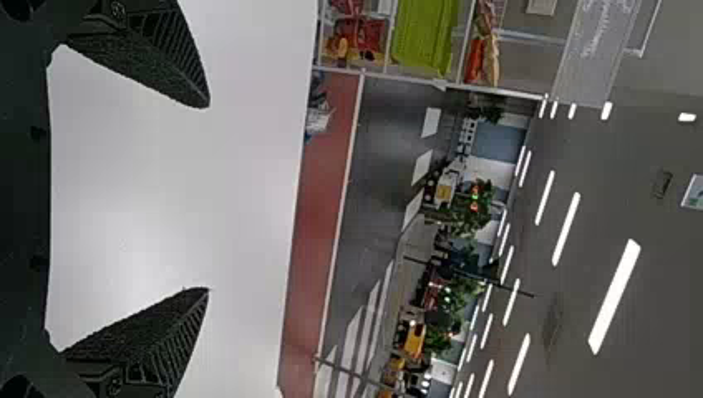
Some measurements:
1. Give me the depth of the surface at column 614, row 141.
4.84m
2. What is the Euclidean distance between the surface at column 135, row 146 and the surface at column 514, row 344?
8.53m
3. How much distance separates the camera from the surface at column 135, row 146?
0.28m
